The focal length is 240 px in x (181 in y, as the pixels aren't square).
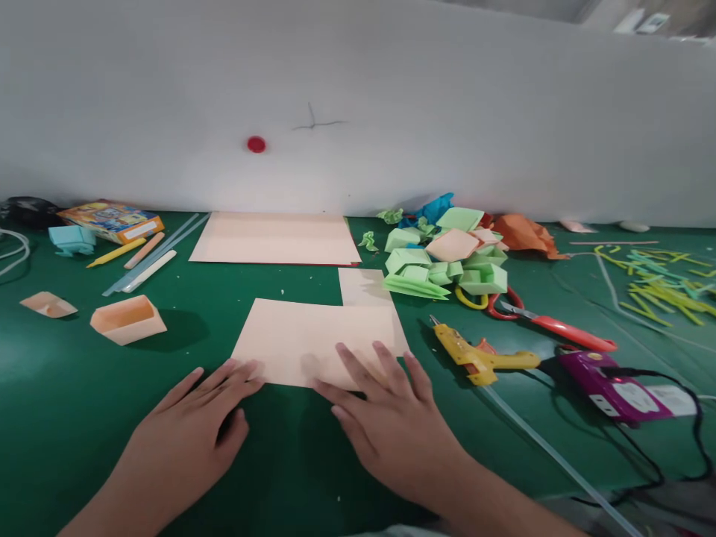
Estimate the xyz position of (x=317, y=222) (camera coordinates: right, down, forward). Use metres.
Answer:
(-0.098, -0.142, 0.552)

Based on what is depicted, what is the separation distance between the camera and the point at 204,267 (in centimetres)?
37.9

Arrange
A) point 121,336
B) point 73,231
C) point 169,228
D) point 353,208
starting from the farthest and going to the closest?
point 353,208, point 169,228, point 73,231, point 121,336

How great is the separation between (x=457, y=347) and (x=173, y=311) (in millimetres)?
408

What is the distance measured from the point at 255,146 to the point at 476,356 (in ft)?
1.747

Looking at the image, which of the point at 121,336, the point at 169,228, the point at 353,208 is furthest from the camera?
the point at 353,208

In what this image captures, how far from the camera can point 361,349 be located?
12.54 inches

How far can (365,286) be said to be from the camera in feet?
1.418

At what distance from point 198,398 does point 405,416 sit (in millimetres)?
205

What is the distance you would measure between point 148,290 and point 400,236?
1.532 feet

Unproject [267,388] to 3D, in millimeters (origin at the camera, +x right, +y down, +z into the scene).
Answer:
(-106, 187, 262)

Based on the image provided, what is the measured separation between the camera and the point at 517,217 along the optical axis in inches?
26.76

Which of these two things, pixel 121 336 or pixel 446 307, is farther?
pixel 446 307

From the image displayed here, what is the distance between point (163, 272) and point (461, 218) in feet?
1.831

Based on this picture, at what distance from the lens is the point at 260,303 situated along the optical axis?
35.1 cm

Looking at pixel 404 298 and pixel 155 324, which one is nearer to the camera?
pixel 155 324

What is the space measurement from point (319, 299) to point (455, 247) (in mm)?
265

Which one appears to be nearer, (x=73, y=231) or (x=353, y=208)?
(x=73, y=231)

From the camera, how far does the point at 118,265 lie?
1.097 feet

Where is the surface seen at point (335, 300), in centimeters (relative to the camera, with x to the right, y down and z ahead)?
(-3.9, 7.0, 39.2)

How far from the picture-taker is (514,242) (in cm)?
63.0

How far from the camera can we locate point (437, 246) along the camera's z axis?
1.512 feet

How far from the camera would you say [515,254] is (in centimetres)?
64.4
